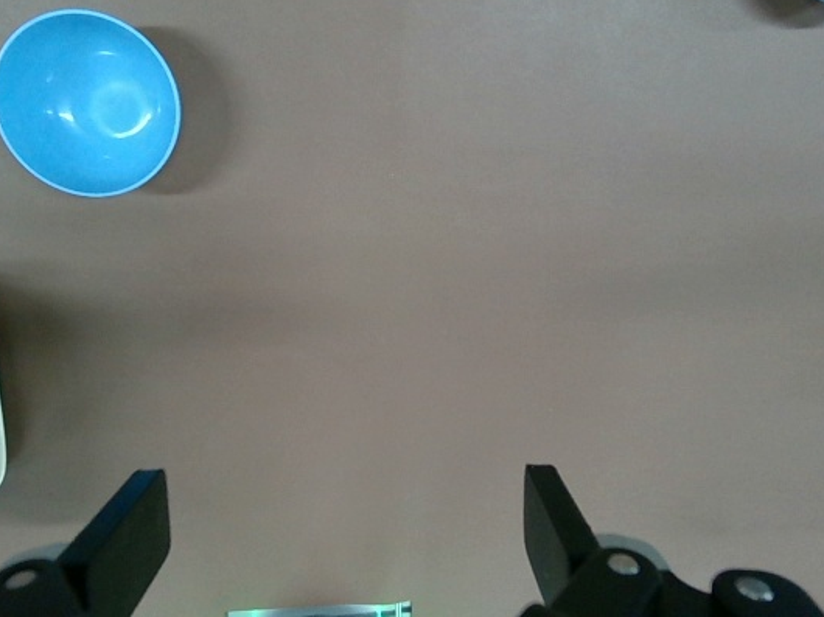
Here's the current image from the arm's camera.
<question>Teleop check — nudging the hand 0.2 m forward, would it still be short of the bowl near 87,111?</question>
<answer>Yes</answer>
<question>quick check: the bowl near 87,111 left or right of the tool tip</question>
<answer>Left</answer>
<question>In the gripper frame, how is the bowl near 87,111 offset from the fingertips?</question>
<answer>0.233 m to the left / 0.147 m up / 0.335 m forward</answer>
